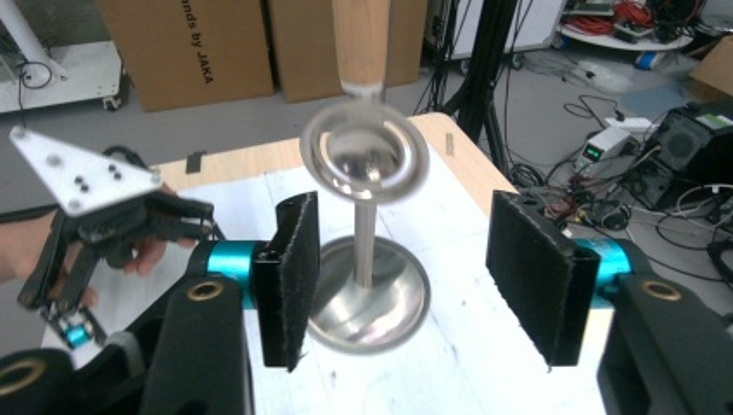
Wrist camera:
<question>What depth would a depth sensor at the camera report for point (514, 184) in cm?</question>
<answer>142.8</answer>
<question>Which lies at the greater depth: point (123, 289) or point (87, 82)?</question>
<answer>point (87, 82)</answer>
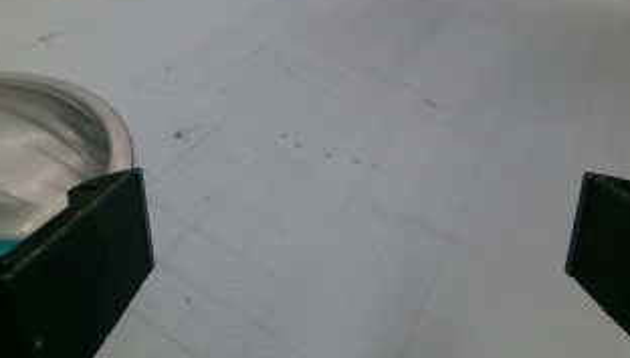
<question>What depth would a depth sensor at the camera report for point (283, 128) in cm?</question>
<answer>23.4</answer>
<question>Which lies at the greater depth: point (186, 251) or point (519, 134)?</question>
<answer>point (519, 134)</answer>
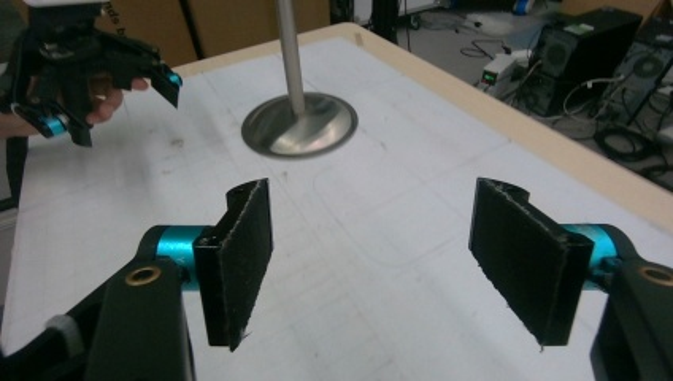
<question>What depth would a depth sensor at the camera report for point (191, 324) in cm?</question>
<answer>25.4</answer>
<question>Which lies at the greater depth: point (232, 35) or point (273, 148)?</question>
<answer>point (232, 35)</answer>
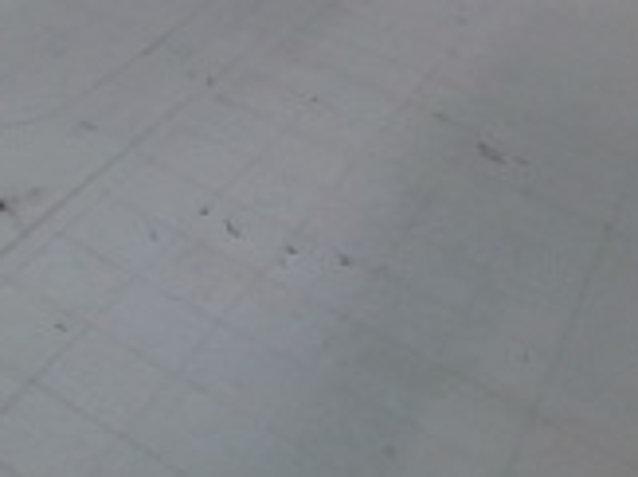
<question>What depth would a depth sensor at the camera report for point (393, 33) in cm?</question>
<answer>33.0</answer>
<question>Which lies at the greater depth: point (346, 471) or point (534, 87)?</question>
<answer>point (534, 87)</answer>
